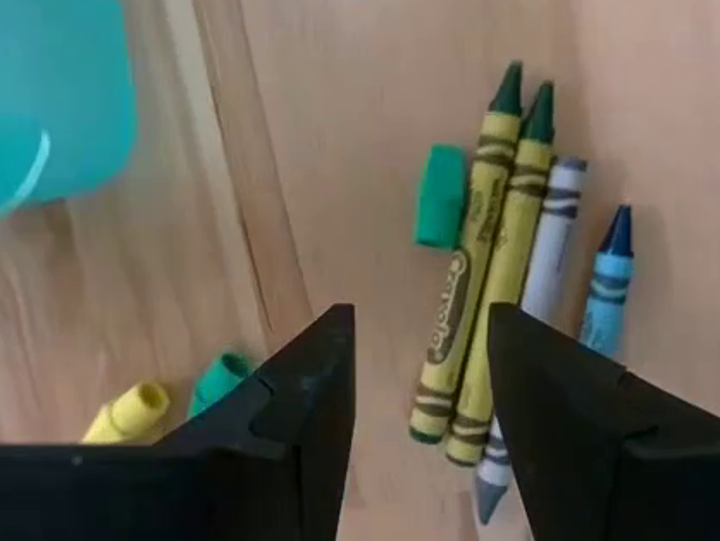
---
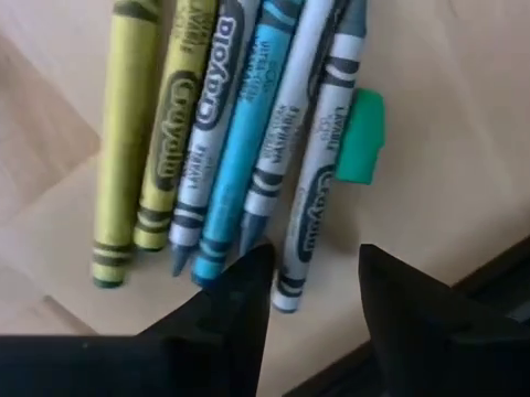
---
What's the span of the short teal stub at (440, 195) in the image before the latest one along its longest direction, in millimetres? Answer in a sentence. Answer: End to end, the short teal stub at (440, 195) in the image before the latest one spans about 24 mm.
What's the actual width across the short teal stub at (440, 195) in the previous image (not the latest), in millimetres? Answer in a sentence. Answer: To fit around the short teal stub at (440, 195) in the previous image (not the latest), the fingers should spread 11 mm.
